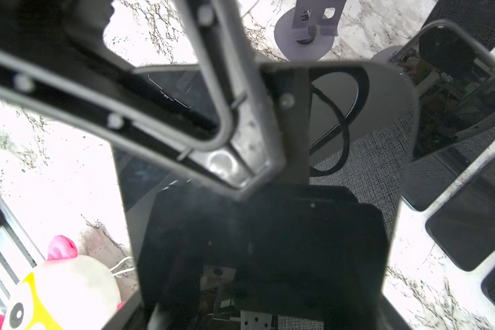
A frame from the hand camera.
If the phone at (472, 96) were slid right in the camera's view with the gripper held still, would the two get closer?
no
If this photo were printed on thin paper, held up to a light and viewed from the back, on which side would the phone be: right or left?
left
